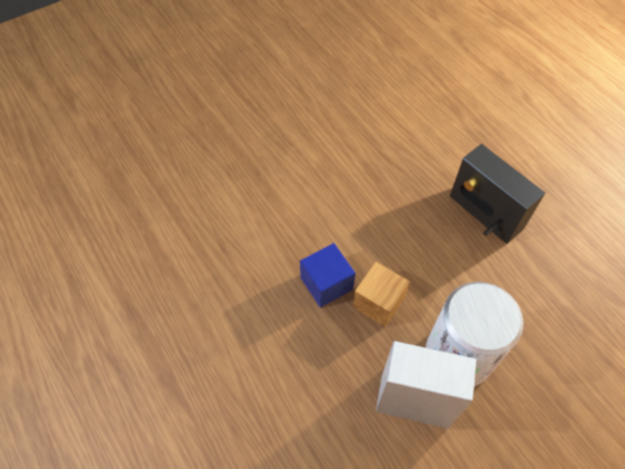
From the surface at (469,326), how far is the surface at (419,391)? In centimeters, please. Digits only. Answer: 8
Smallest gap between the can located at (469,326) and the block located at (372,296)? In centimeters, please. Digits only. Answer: 5
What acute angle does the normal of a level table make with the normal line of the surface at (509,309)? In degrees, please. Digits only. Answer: 0
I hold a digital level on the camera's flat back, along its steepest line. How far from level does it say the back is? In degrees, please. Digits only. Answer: 31
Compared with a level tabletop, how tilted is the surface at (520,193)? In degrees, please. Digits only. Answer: 0
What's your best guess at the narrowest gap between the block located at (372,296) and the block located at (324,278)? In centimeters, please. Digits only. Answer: 1
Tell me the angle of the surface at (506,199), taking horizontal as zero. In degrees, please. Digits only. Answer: 89
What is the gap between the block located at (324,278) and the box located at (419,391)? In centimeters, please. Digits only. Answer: 10
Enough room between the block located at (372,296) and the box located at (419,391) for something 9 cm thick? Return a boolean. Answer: False
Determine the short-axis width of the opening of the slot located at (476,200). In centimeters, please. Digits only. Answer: 2
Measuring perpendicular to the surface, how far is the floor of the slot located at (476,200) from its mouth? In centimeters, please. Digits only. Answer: 1
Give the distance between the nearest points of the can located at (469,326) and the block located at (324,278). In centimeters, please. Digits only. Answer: 10
